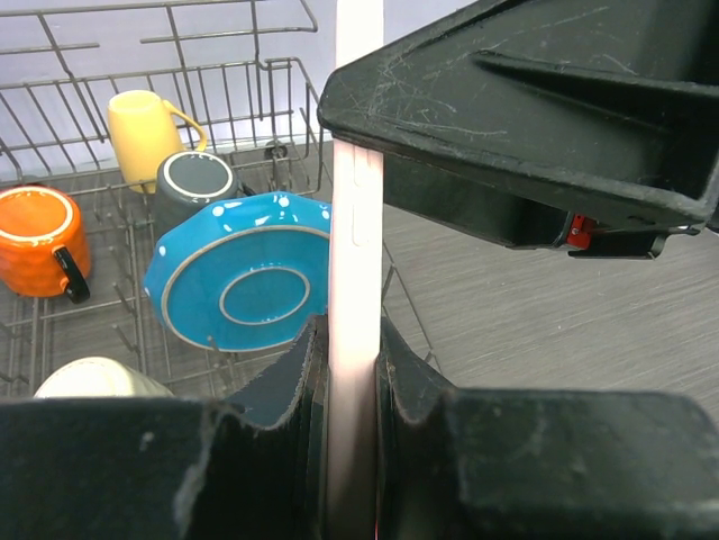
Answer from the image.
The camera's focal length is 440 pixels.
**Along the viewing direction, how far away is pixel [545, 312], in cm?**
The camera is 59 centimetres from pixel [545, 312].

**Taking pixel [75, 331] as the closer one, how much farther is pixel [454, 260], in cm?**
Depth difference is 13 centimetres.

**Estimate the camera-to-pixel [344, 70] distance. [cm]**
Estimated at 10 centimetres.

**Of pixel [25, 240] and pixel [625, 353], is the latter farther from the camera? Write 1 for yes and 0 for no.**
1

